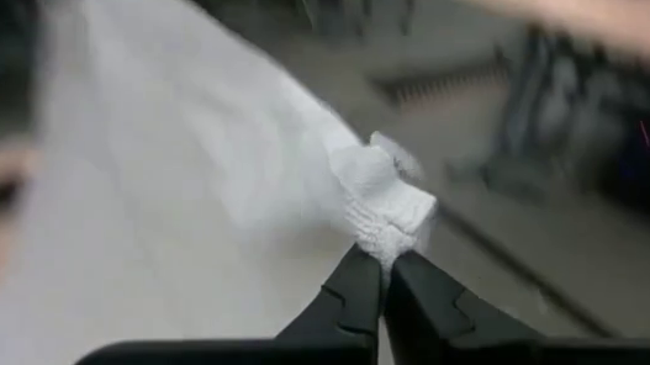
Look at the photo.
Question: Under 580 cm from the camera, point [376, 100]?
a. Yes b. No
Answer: a

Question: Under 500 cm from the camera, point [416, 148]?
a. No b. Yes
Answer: b

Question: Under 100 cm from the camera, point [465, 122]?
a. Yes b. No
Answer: b

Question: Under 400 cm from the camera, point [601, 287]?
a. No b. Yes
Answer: b

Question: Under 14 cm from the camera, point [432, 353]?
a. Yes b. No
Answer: a

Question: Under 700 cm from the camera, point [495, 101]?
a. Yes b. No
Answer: a

